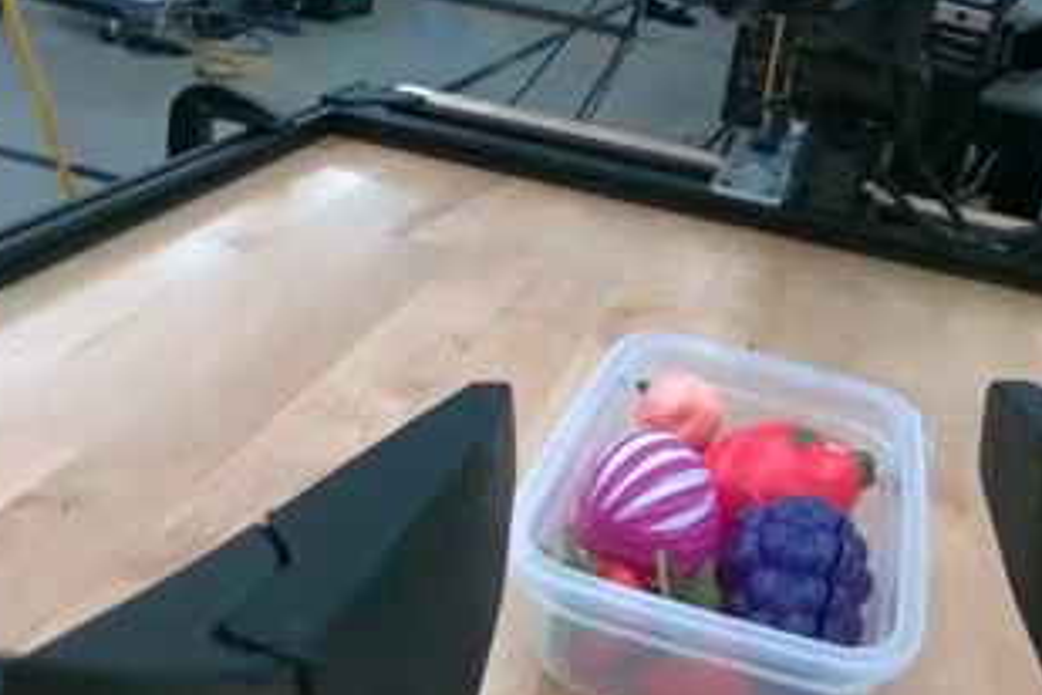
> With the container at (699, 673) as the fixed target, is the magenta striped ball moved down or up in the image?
down
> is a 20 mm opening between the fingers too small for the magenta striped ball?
Yes
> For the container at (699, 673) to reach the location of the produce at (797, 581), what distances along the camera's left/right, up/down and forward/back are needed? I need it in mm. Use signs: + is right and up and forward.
32, 14, 37
